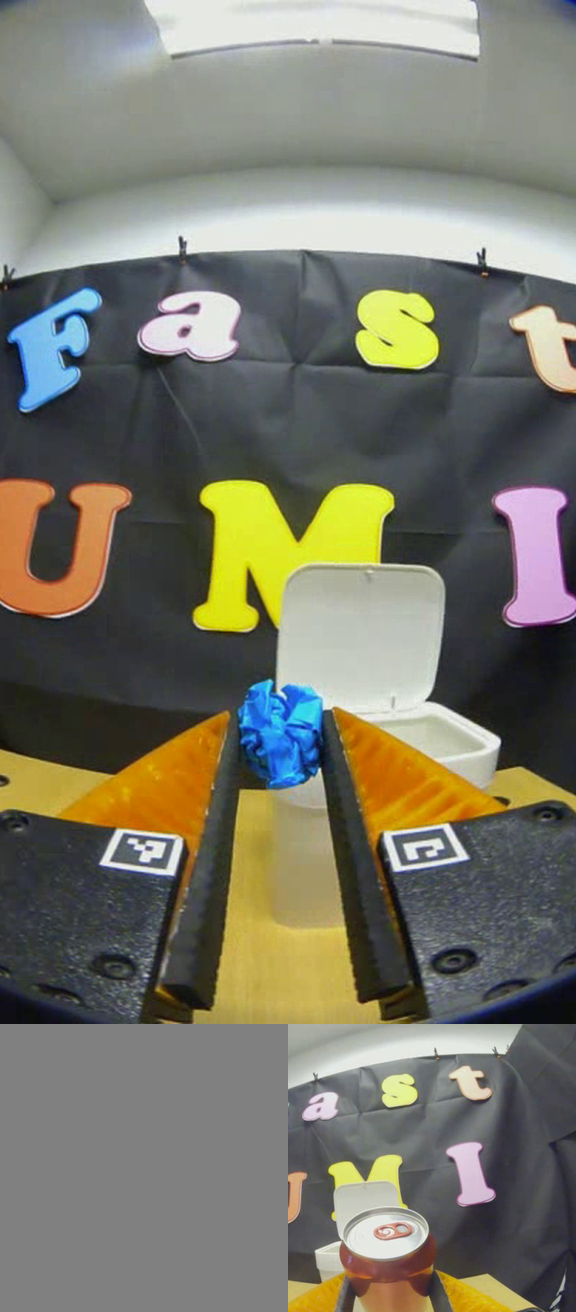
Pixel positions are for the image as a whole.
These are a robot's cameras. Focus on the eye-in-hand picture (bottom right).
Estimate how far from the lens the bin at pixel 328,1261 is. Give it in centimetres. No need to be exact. 34 centimetres.
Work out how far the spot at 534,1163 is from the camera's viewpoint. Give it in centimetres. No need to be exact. 83 centimetres.
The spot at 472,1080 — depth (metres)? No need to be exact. 0.98 metres.
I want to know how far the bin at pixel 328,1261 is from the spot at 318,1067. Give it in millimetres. 1954 millimetres.
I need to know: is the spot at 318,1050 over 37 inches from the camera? Yes.
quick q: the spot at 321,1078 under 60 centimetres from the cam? No.
